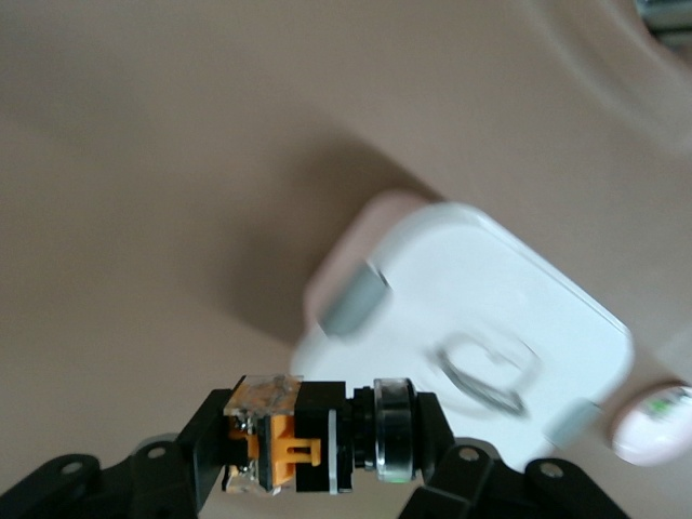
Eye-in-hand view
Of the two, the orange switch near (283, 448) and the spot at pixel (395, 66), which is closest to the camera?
orange switch near (283, 448)

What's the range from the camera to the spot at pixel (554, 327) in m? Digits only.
0.403

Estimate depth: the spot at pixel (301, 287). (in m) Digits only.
0.500

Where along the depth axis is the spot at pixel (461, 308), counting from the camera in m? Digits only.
0.369

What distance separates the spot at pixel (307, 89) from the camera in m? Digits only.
0.408

